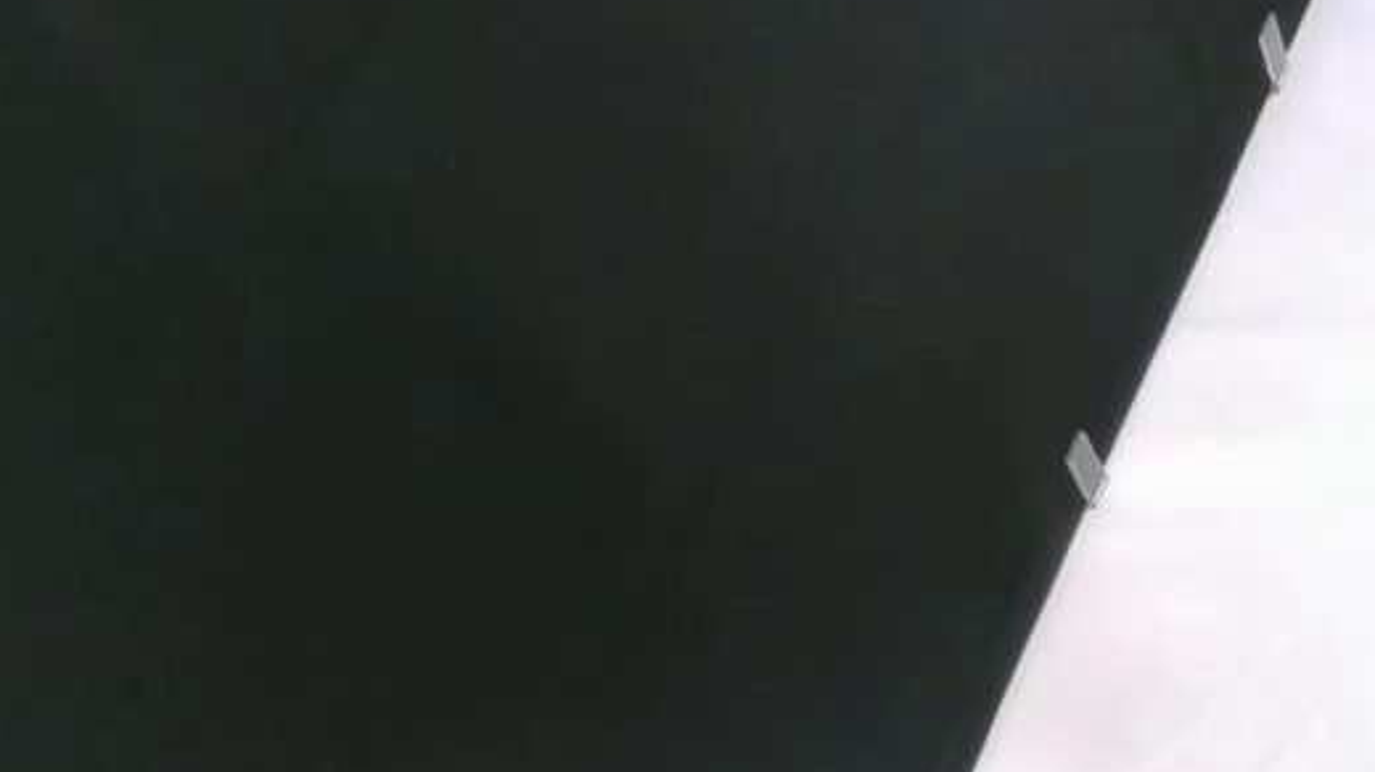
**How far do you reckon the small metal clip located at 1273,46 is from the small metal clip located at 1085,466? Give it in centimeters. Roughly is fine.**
27

